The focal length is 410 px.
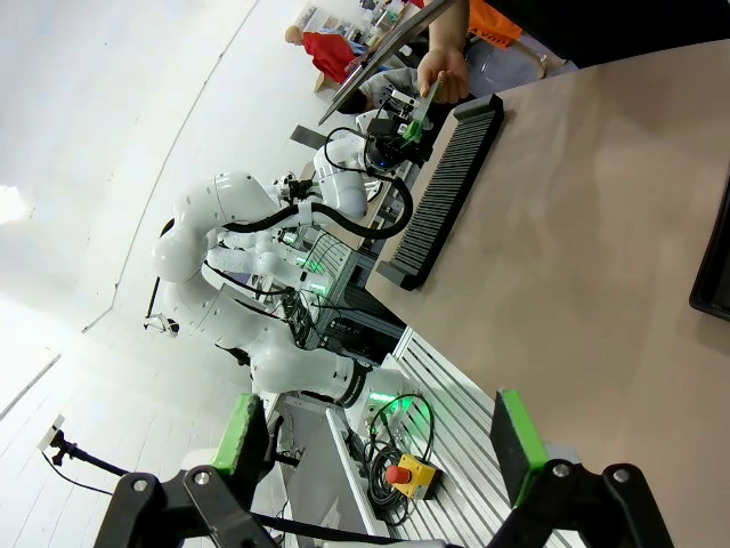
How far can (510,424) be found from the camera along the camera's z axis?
11.3 cm

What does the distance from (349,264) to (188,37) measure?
4445 millimetres

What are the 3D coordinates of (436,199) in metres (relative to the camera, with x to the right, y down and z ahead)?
(0.163, -0.194, 0.936)

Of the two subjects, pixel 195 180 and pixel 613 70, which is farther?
pixel 195 180

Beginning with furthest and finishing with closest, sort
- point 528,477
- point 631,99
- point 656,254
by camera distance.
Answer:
1. point 631,99
2. point 656,254
3. point 528,477

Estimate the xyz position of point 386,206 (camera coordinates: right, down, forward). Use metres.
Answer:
(0.093, -0.366, 1.939)

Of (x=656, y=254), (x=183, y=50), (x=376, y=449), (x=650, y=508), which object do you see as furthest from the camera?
(x=183, y=50)

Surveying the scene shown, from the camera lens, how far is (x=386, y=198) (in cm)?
191.3

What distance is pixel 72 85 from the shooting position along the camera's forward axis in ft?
12.767

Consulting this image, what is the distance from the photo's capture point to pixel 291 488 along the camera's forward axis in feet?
4.208

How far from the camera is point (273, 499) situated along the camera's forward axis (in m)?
3.068

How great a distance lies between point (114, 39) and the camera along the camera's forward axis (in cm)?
393.3

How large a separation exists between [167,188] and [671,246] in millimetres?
5450

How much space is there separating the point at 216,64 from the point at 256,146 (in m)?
1.267

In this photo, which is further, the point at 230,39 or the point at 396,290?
the point at 230,39

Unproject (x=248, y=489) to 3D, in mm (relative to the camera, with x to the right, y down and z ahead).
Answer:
(-35, 61, 106)

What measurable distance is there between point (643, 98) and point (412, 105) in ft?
1.426

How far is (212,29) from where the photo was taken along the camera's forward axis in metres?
4.394

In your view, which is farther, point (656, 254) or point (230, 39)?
point (230, 39)

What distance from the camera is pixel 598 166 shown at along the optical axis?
1.709 feet

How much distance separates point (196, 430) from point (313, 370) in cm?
324.4

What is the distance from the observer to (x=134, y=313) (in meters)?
5.047

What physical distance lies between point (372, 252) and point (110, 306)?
454.5 centimetres
